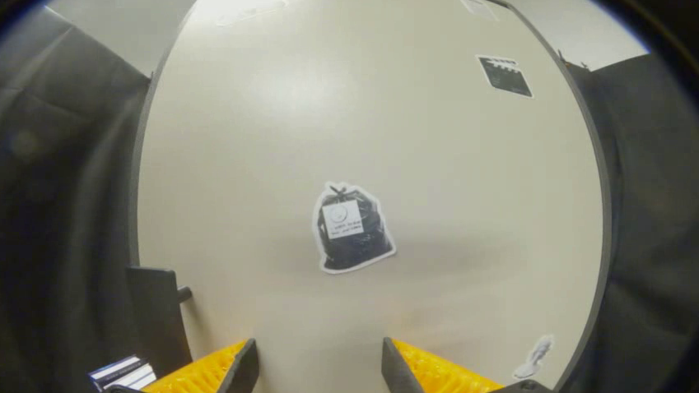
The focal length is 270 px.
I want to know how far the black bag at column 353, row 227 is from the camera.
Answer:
Approximately 13.2 cm.
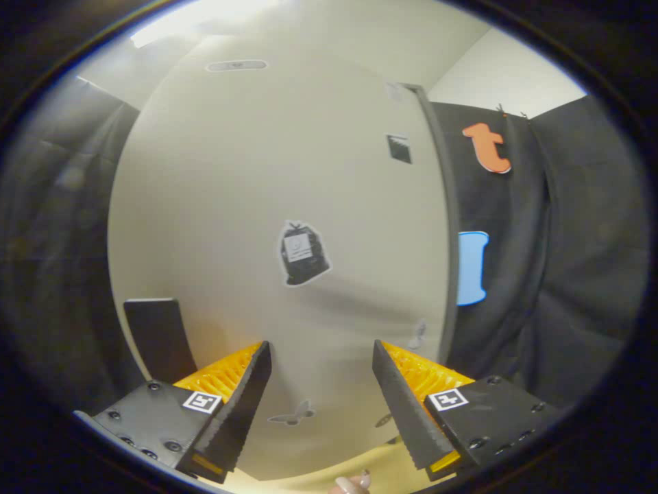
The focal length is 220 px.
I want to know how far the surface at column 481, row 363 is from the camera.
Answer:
Approximately 62.9 cm.
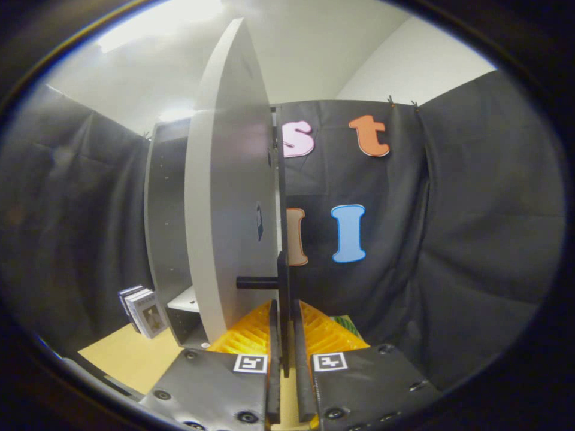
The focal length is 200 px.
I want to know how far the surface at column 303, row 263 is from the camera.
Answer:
Approximately 85.7 cm.
